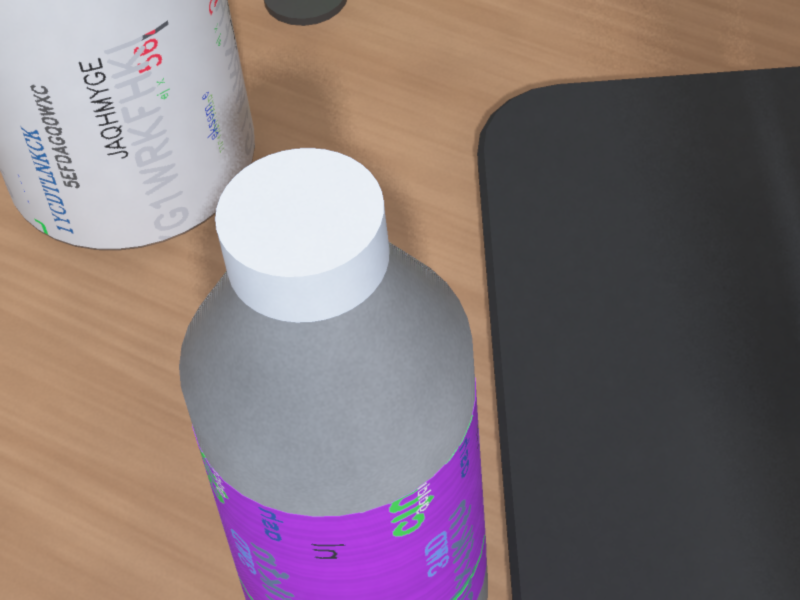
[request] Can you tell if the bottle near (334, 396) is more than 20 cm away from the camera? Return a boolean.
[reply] True
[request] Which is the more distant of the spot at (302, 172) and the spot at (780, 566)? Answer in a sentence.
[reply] That would be the spot at (780, 566).
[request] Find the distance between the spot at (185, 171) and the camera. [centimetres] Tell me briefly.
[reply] Around 46.2 cm.
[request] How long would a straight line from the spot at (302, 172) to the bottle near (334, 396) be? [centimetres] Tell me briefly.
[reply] About 4.1 cm apart.
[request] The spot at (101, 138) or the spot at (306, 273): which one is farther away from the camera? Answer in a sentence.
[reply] I'd go with the spot at (101, 138).
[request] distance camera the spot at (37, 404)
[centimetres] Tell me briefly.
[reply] Around 45.1 cm.
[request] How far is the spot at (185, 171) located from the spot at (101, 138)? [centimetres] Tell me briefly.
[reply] Around 2.9 cm.
